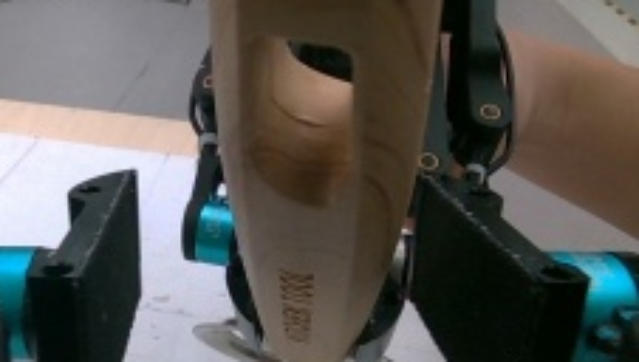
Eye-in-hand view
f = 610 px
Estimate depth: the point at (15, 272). Somewhere near 7cm.
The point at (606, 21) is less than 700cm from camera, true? yes
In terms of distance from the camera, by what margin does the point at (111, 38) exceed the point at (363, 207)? 240cm farther.
